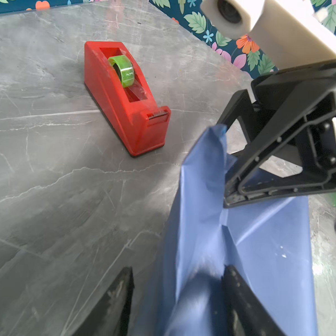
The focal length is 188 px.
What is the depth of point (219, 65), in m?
0.538
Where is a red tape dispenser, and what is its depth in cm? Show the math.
Location: (125, 96)
Edge pixels: (101, 109), (146, 80)
Apparent size = sqrt((146 - 101)^2 + (109 - 80)^2) = 54 px
True size: about 7.8 cm
Distance from the camera = focal length * true size / apparent size = 188 * 7.8 / 54 = 27.2 cm
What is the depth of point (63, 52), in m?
0.329
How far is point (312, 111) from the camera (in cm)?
10.2
